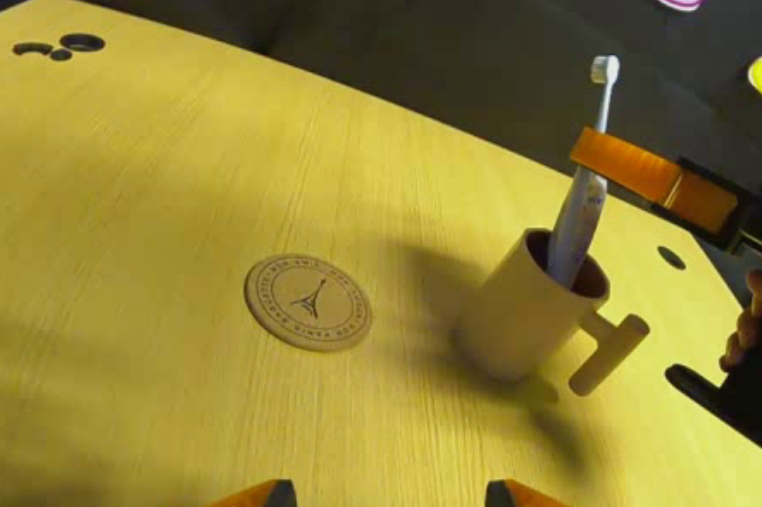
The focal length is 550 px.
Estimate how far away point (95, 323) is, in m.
0.27
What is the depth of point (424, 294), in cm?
43.7
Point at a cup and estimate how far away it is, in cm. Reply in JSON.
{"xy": [523, 309], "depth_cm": 36.4}
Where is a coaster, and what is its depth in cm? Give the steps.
Position in the image: (307, 302)
Endpoints: (247, 272), (368, 332)
Size in the image = sqrt((368 - 247)^2 + (332 - 272)^2) = 135 px
Physical size ≈ 9.4 cm
Distance from the camera = focal length * physical size / size in the image = 550 * 9.4 / 135 = 38.3 cm
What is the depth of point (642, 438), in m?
0.40
